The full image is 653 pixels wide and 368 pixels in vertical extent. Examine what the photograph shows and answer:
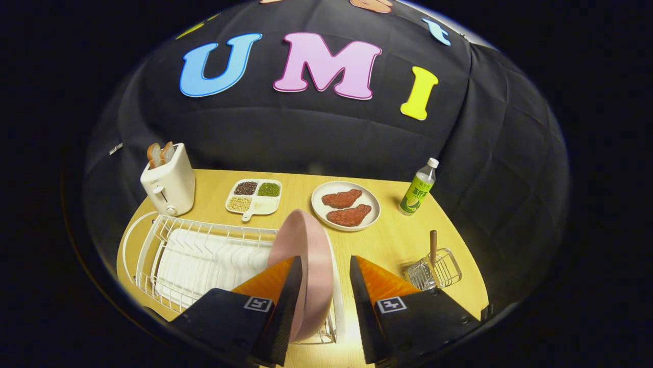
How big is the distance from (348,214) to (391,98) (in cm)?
51.5

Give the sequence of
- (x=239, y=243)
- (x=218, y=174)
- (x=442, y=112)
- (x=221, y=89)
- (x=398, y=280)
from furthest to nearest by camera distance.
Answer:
(x=442, y=112), (x=218, y=174), (x=221, y=89), (x=239, y=243), (x=398, y=280)

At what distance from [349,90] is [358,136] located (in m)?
0.208

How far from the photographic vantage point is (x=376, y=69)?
16.48 inches

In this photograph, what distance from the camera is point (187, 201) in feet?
1.070

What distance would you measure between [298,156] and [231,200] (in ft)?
1.013

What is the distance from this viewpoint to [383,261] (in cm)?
34.3

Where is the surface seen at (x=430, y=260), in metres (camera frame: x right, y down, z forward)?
(0.194, 0.155, 0.255)

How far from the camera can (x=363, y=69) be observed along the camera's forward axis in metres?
0.413

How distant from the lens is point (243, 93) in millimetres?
393

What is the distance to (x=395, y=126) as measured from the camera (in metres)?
0.599

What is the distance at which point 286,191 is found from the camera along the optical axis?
494 mm

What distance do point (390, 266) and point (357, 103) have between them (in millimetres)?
579

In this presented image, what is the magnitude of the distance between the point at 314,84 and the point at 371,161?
423mm

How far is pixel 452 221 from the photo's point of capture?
0.786 meters

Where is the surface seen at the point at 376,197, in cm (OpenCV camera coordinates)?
(15.3, 2.5, 54.1)

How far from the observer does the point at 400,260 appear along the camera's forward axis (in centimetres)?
34.9

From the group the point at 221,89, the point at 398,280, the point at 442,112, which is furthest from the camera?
the point at 442,112

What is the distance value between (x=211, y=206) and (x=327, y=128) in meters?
0.474

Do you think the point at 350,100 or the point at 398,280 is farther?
the point at 350,100

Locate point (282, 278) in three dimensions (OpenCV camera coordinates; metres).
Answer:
(-0.033, 0.070, 0.098)

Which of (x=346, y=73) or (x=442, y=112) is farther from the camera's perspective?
(x=442, y=112)
